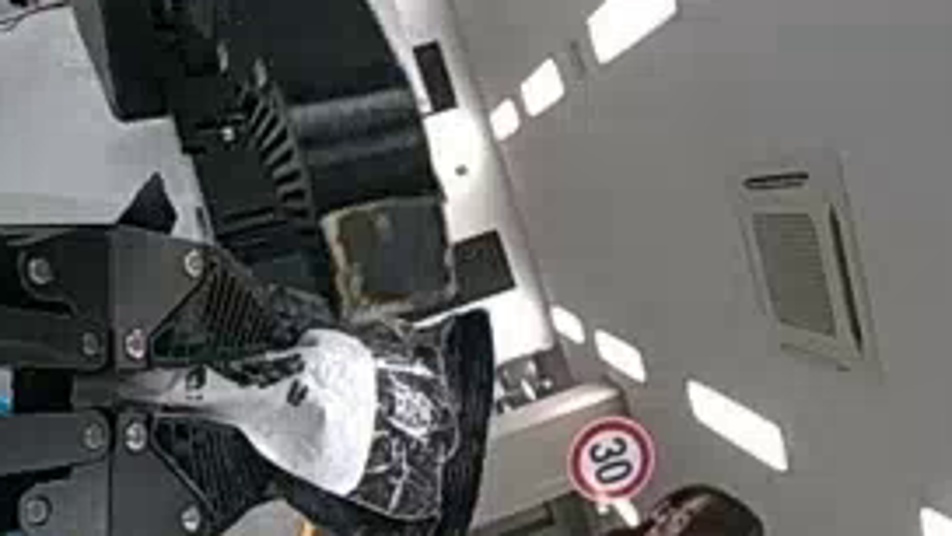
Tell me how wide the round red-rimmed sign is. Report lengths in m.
0.44

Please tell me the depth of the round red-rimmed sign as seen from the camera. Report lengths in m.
4.02

